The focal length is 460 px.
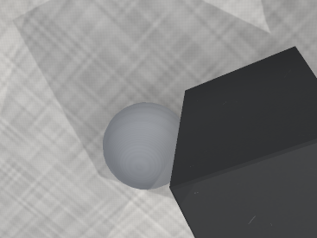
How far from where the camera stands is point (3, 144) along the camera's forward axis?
0.786 ft

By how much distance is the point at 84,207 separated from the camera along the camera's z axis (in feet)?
0.82

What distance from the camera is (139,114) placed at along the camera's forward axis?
195mm

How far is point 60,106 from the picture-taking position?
0.23 metres

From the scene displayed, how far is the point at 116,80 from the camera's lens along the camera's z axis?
0.22 meters

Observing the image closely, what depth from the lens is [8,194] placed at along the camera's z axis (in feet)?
0.83

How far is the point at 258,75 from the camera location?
19.0 centimetres
